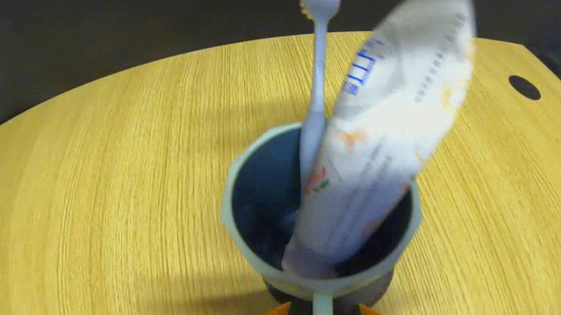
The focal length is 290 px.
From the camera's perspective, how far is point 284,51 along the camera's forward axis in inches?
14.92

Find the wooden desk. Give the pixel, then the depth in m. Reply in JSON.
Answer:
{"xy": [114, 199], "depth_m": 0.266}

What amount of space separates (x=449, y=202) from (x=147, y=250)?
0.920 feet

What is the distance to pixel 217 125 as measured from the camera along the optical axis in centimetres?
30.8

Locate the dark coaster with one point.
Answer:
(372, 299)

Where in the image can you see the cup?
[258, 207]

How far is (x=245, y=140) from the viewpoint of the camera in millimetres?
291

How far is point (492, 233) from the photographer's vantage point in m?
0.197

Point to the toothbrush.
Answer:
(318, 70)

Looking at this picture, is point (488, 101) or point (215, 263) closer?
point (215, 263)

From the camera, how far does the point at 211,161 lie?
0.918 ft

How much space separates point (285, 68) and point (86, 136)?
0.950 feet

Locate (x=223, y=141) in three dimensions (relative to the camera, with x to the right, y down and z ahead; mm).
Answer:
(-60, -19, 293)

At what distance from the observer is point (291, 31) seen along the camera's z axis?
0.383 meters

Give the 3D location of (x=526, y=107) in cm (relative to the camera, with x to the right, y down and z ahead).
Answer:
(33.9, -9.4, 28.9)

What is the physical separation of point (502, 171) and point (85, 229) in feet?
1.477

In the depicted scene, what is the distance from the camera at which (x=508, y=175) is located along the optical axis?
230 millimetres

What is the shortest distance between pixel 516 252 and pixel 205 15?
1.552 ft

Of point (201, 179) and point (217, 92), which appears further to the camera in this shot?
point (217, 92)

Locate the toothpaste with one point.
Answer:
(386, 128)

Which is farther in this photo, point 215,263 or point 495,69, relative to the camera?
point 495,69

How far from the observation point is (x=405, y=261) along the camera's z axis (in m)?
0.196
